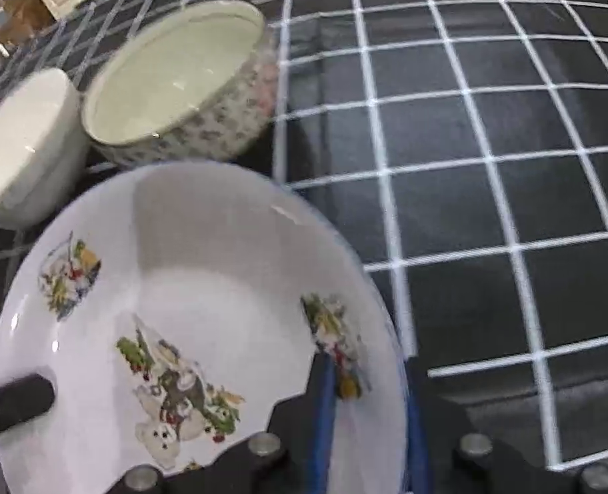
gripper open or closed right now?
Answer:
Open, around the rim
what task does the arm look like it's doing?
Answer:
Picking up or placing a bowl
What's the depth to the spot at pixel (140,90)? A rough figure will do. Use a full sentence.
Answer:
The camera depth at the spot at pixel (140,90) is 21 cm.
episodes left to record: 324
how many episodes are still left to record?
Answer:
324 episodes
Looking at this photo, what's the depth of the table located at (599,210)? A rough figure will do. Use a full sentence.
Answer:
The table located at (599,210) sits 15 cm from the camera.
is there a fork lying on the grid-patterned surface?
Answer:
No, there's no fork in view.
